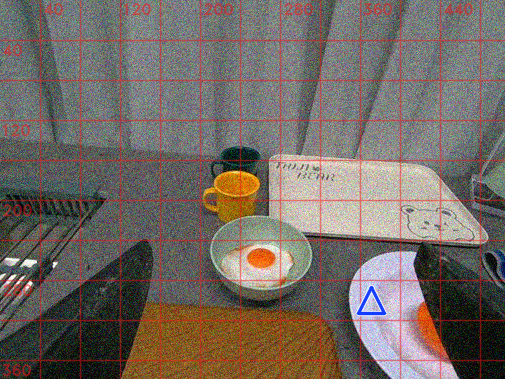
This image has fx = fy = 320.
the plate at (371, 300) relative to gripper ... Right by 140 mm, down by 245 mm, forward by 195 mm.
